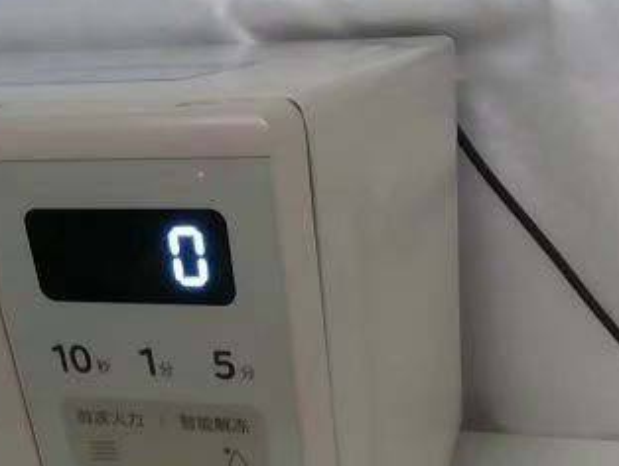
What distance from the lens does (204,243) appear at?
18.6 cm

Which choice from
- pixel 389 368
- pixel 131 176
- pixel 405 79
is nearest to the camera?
pixel 131 176

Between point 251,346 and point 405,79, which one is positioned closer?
point 251,346

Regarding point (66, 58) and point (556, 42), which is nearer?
point (556, 42)

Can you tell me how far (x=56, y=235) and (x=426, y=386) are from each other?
0.213m

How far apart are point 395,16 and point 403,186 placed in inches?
6.72

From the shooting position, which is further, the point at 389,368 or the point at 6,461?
the point at 389,368

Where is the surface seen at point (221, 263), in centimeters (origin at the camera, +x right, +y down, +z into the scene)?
(-2.0, 0.7, 18.6)

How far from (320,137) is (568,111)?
273 millimetres

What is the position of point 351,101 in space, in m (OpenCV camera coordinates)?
(0.012, -0.036, 0.223)

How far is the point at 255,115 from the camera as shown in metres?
0.177

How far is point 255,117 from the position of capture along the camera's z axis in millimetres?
177

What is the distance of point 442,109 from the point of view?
1.308 feet

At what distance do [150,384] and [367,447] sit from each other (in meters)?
0.077

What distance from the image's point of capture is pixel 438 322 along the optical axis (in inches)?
15.57

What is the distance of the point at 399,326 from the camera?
0.295m

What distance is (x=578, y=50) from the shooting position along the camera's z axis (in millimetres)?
412

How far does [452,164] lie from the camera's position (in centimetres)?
43.6

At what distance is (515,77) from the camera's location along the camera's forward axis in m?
0.427

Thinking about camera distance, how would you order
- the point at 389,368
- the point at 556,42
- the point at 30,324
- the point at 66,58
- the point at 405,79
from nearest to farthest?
the point at 30,324 → the point at 389,368 → the point at 405,79 → the point at 556,42 → the point at 66,58

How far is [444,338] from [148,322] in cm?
24.6

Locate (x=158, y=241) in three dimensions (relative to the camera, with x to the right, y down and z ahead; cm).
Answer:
(-3.5, 0.3, 18.9)
